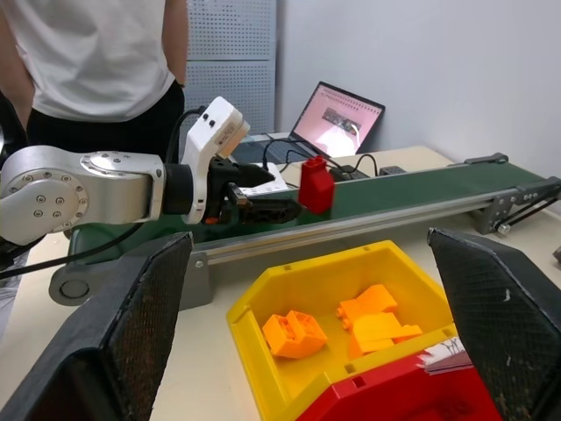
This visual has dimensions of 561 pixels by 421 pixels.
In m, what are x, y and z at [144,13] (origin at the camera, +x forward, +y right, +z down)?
(0.802, -0.316, -0.458)

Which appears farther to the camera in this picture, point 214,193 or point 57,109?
point 57,109

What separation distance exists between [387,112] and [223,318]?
82.1cm

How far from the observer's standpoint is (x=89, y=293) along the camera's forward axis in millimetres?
315

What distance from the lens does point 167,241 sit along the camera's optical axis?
0.292ft

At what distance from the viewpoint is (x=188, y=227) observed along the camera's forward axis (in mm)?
381

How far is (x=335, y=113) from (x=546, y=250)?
2.510 ft

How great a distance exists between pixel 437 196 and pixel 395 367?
314 mm

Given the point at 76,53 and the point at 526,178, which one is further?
the point at 76,53

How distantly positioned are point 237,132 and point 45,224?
0.177m

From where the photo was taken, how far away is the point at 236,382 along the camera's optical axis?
306mm

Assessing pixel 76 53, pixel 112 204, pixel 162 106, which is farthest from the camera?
pixel 162 106

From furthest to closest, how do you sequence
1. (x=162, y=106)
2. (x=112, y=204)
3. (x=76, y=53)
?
(x=162, y=106)
(x=76, y=53)
(x=112, y=204)

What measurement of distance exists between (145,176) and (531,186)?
0.553m

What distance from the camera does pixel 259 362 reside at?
0.917 feet

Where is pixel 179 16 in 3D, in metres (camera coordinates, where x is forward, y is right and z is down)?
(0.874, -0.253, -0.491)

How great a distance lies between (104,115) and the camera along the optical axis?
83.5cm

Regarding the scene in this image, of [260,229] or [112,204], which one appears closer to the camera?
[112,204]

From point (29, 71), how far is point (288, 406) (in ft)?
2.967

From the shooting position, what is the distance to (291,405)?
24.0 centimetres

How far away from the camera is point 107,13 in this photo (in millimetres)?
760

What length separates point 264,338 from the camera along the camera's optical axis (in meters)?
0.317

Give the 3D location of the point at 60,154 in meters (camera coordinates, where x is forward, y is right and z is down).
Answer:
(0.277, -0.177, -0.043)
